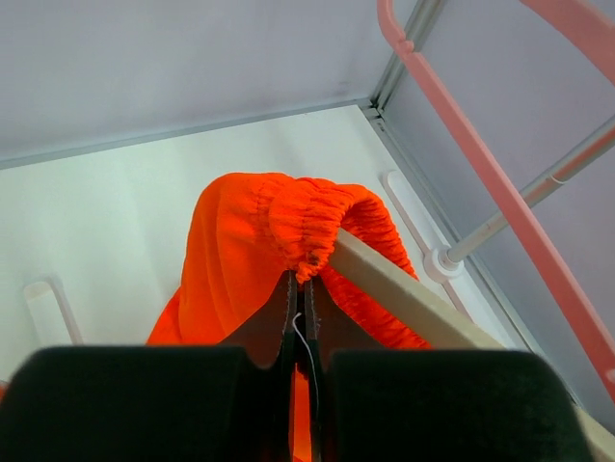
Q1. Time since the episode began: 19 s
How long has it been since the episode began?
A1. It has been 19 seconds since the episode began.

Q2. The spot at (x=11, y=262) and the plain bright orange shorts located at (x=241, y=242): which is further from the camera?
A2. the spot at (x=11, y=262)

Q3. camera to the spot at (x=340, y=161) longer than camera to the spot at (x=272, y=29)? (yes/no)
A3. yes

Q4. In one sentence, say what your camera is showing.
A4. A bright orange piece of fabric with a gathered, elastic-looking edge is draped over the end of a beige bar, just in front of my dark gripper fingers.

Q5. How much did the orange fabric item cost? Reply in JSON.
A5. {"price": null, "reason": "The photo doesn't show what the orange fabric item cost, so I can't tell."}

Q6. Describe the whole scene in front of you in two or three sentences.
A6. A bright orange cloth item with a gathered edge hangs over a beige bar, close to the tips of my two dark gripper fingers. A pink rail runs down the right side, with a pale rod near it. Behind them are a white surface and plain light grey panels.

